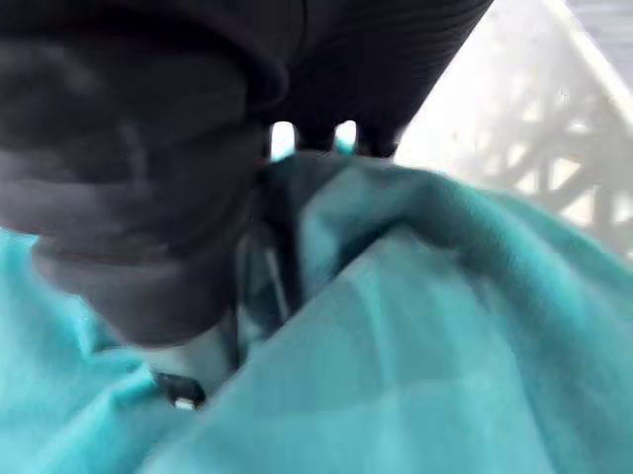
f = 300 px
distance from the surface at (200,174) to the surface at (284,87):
4.1 centimeters
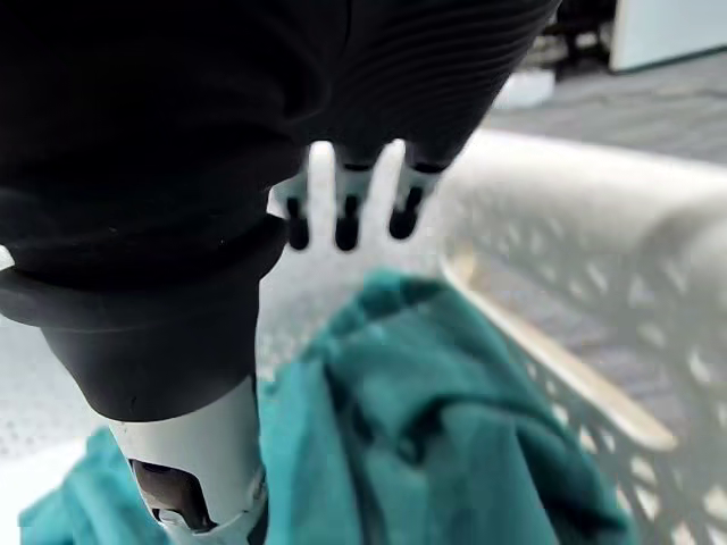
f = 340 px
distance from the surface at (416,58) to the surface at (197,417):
8.3 centimeters
